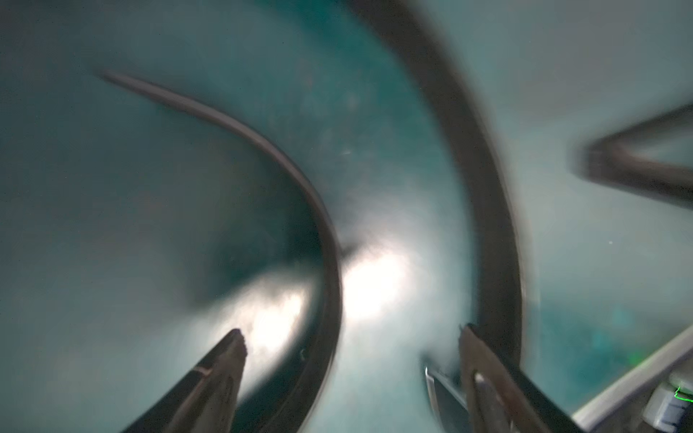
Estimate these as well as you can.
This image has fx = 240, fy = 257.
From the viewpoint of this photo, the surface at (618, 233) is eight inches away.
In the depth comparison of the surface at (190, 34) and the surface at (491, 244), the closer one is the surface at (190, 34).
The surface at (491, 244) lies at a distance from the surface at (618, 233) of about five inches.
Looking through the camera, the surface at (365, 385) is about six inches away.
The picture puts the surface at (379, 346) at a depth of six inches.
